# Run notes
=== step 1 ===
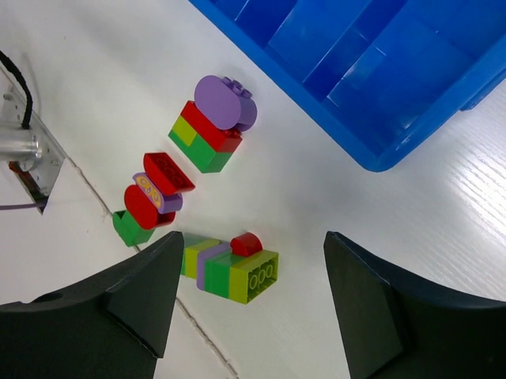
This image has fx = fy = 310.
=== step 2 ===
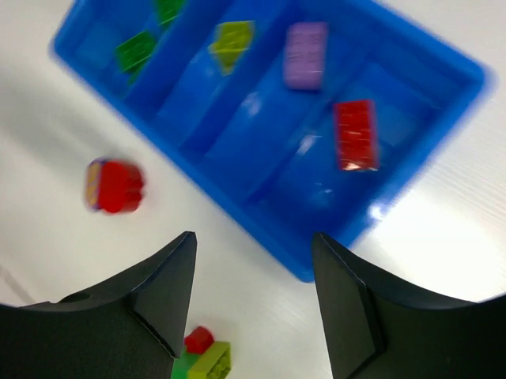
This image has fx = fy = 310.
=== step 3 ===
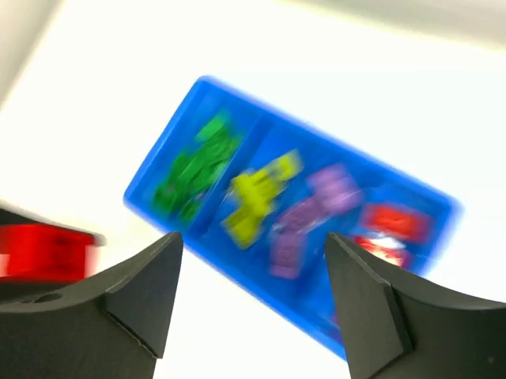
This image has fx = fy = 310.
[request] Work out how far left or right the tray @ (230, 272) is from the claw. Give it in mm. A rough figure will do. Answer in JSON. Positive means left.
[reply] {"left_mm": 27}
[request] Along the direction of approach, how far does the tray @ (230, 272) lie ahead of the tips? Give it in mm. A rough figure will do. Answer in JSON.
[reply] {"value_mm": 77}
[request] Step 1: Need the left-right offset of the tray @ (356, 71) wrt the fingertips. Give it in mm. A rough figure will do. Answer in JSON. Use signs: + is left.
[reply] {"left_mm": -89}
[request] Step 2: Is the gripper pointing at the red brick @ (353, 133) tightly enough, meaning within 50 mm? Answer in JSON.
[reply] {"value": false}
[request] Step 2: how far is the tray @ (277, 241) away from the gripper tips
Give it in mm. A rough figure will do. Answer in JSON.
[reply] {"value_mm": 105}
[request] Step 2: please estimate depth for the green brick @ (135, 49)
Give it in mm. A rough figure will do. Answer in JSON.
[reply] {"value_mm": 349}
